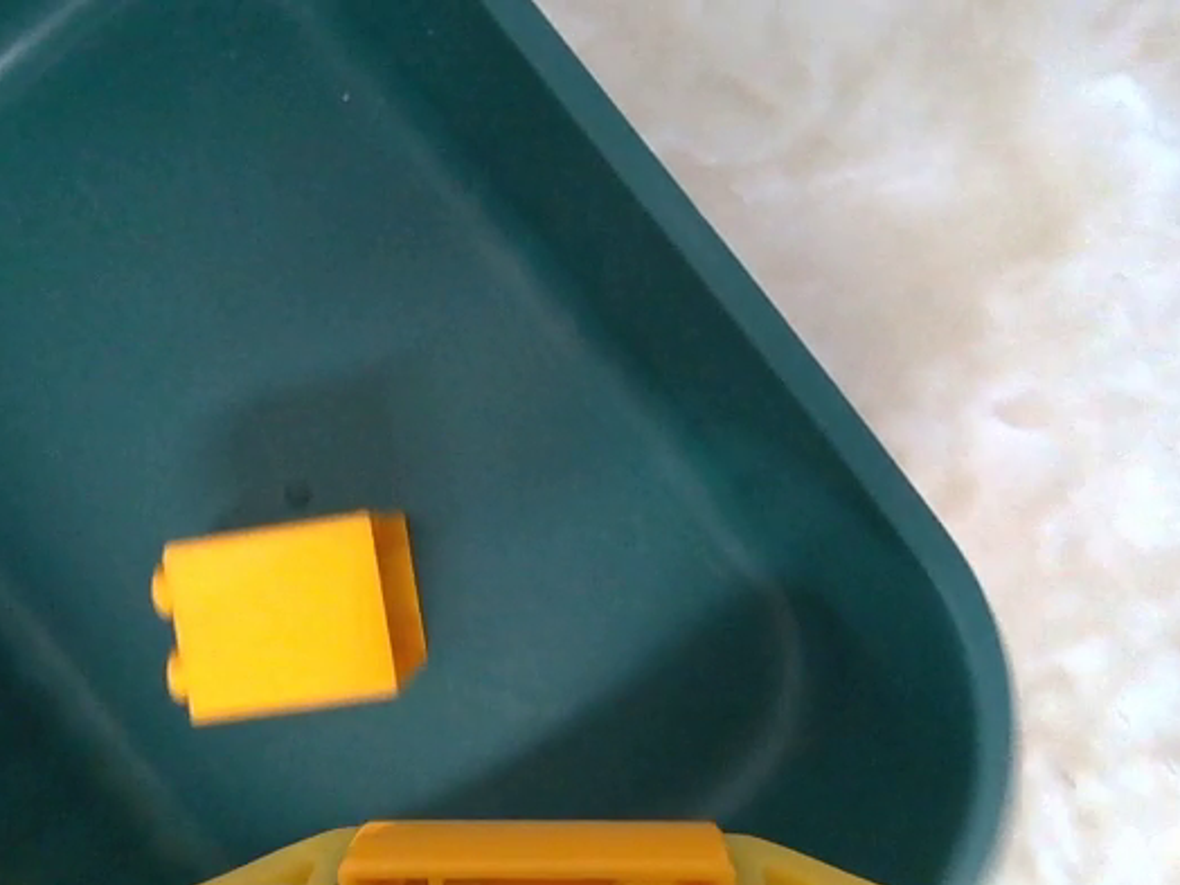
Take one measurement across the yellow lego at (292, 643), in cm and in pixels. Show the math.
Actual size ≈ 3.3 cm
Endpoints: (274, 527), (303, 707)
Size in the image = √((303 - 274)² + (707 - 527)²) = 182 px
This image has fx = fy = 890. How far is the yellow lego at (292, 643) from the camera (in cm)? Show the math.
Depth = focal length · actual size / size in the image = 890 · 3.3 / 182 = 16.1 cm
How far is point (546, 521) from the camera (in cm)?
18.6
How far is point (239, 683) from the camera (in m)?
0.158
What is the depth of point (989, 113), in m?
0.181
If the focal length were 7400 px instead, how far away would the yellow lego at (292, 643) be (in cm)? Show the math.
Depth = focal length · actual size / size in the image = 7400 · 3.3 / 182 = 134.2 cm
